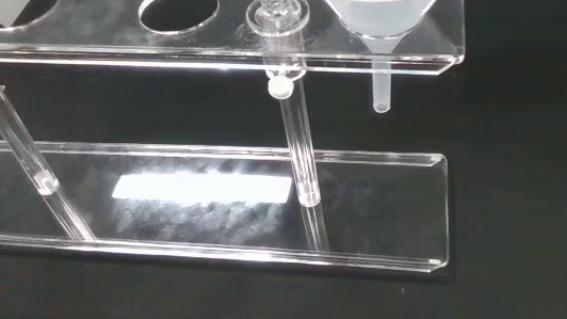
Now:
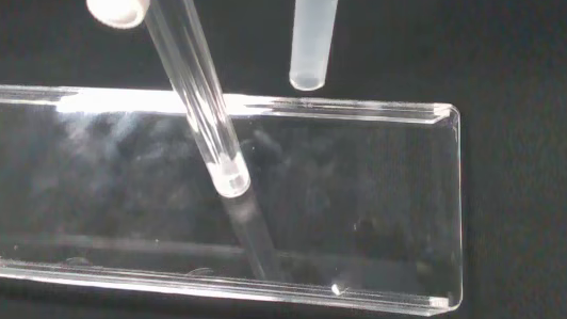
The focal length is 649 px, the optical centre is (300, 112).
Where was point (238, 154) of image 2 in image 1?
[314, 180]
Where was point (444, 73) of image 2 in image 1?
[439, 135]
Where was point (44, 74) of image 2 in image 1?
[188, 138]
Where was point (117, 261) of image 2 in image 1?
[242, 243]
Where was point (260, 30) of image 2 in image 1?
[323, 110]
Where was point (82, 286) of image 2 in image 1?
[222, 257]
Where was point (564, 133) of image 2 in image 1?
[512, 170]
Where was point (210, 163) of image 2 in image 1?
[300, 180]
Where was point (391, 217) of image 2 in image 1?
[406, 217]
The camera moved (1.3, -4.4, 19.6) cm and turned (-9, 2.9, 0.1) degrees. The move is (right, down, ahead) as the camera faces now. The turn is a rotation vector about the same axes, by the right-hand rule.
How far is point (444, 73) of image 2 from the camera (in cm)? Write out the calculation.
Match in image 1: (439, 135)
Lens distortion: small
Corrected for the turn = (439, 135) rotated by (9, -2.9, -0.1) degrees = (406, 33)
Disparity in y = 33 - 73 = -40 px
Pixels from centre = 33 - 112 = -79 px
Depth = (focal length · move down - pixels from centre · move ahead) / disparity = (649 · (-4.4) - (-79) · 19.6) / (-40) = (-2855.6 - (-1548.4)) / (-40) = -1307.2 / (-40) = 32.7 cm
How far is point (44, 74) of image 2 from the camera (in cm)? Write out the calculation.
Match in image 1: (188, 138)
Lens distortion: small
Corrected for the turn = (188, 138) rotated by (9, -2.9, -0.1) degrees = (153, 36)
Disparity in x = 153 - 44 = 109 px
Pixels from centre = 153 - 300 = -147 px
Depth = (focal length · move right - pixels from centre · move ahead) / disparity = (649 · 1.3 - (-147) · 19.6) / 109 = (843.7 - (-2881.2)) / 109 = 3724.9 / 109 = 34.2 cm
